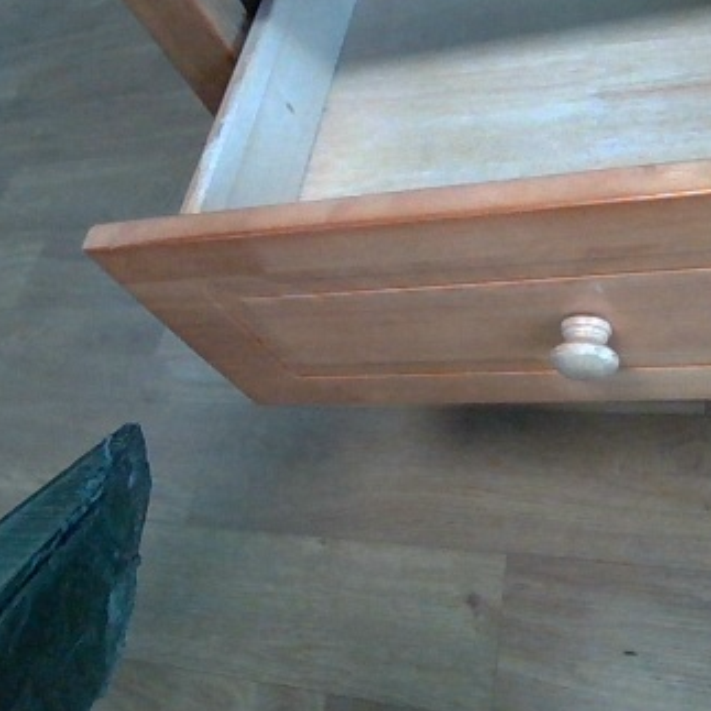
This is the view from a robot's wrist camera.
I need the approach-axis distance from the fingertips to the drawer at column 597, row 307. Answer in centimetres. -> 18.9 centimetres.
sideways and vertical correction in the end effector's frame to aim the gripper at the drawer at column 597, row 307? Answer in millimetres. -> 56 millimetres right, then 107 millimetres down.
